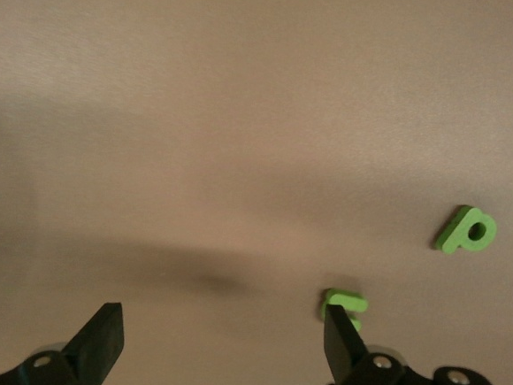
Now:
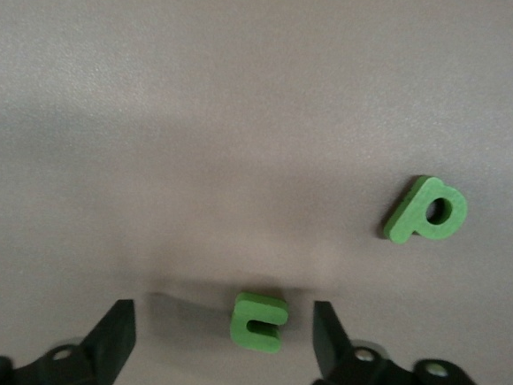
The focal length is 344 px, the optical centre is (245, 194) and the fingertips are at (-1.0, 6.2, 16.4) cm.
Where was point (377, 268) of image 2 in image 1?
[430, 270]
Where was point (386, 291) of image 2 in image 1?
[436, 287]
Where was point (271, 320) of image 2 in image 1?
[354, 308]
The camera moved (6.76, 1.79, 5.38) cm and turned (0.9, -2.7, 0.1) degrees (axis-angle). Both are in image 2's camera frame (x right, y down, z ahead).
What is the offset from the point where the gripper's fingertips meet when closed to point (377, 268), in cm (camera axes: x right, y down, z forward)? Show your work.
Same point in image 1: (430, 270)
Lens distortion: small
Corrected for the turn = (430, 270) rotated by (-0.9, 2.7, -0.1) degrees = (452, 277)
Disparity in x = 452 - 377 = 75 px
Pixels from centre = 452 - 245 = 207 px
Depth = (focal length * move right - pixels from centre * move ahead) / disparity = (344 * 6.76 - 207 * 5.38) / 75 = (2325.44 - 1113.66) / 75 = 1211.78 / 75 = 16.2 cm
Right of the camera = (x - centre x) * depth / focal length = (377 - 245) * 16.2 / 344 = 6.2 cm
Down from the camera = (y - centre y) * depth / focal length = (268 - 194) * 16.2 / 344 = 3.5 cm
From the fingertips = (right, down, depth) - fingertips = (6.2, 3.5, 16.2) - (-1.0, 6.2, 16.4) = (7.2, -2.7, -0.2) cm
Between the fingers? no
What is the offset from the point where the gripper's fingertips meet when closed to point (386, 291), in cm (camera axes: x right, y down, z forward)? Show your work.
Same point in image 1: (436, 287)
Lens distortion: small
Corrected for the turn = (436, 287) rotated by (-0.9, 2.7, -0.1) degrees = (459, 295)
Disparity in x = 459 - 386 = 73 px
Pixels from centre = 459 - 245 = 214 px
Depth = (focal length * move right - pixels from centre * move ahead) / disparity = (344 * 6.76 - 214 * 5.38) / 73 = (2325.44 - 1151.32) / 73 = 1174.12 / 73 = 16.1 cm
Right of the camera = (x - centre x) * depth / focal length = (386 - 245) * 16.1 / 344 = 6.6 cm
Down from the camera = (y - centre y) * depth / focal length = (291 - 194) * 16.1 / 344 = 4.5 cm
From the fingertips = (right, down, depth) - fingertips = (6.6, 4.5, 16.1) - (-1.0, 6.2, 16.4) = (7.6, -1.7, -0.3) cm
Between the fingers? no
